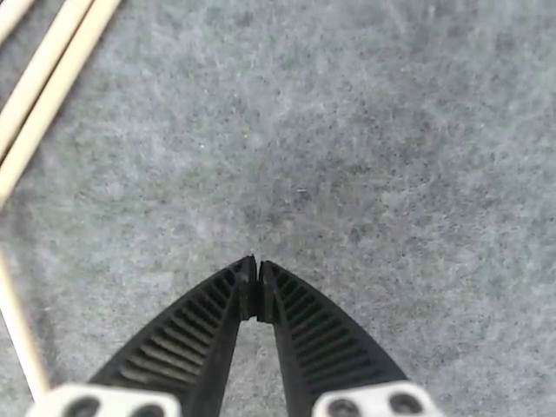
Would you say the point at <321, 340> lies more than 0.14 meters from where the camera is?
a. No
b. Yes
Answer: a
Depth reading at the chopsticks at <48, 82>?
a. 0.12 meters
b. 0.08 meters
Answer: a
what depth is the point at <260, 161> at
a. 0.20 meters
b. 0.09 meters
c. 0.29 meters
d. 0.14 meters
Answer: d
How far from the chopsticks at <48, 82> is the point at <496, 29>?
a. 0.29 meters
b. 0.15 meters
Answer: b
